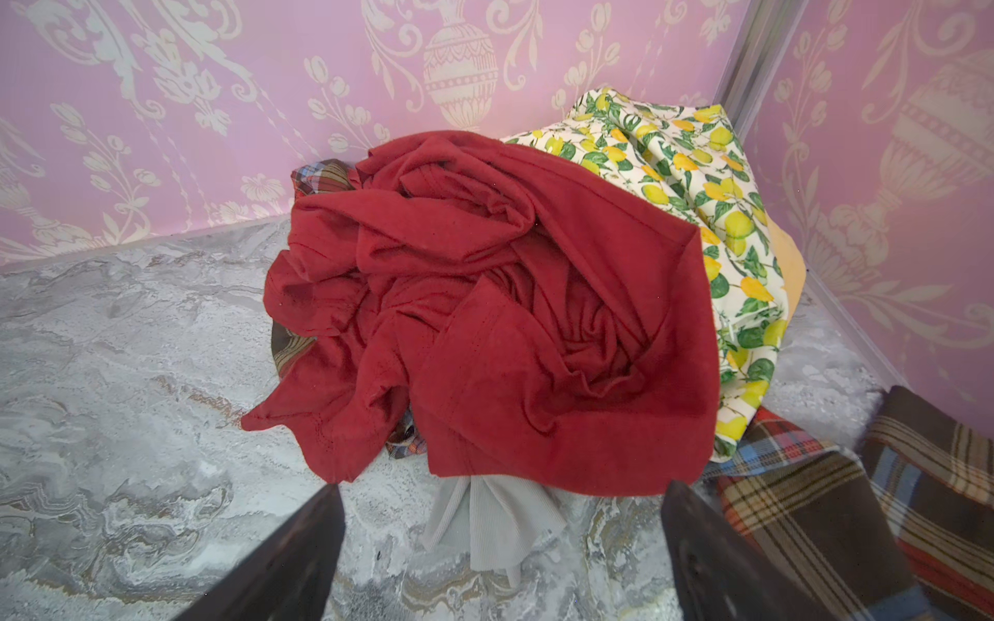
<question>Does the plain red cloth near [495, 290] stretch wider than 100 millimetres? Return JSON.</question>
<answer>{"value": true}</answer>
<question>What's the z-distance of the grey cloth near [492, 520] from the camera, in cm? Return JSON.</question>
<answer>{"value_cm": 22}</answer>
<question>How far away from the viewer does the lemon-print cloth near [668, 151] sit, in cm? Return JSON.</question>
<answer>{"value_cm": 32}</answer>
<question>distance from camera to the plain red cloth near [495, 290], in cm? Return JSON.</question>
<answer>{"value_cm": 22}</answer>
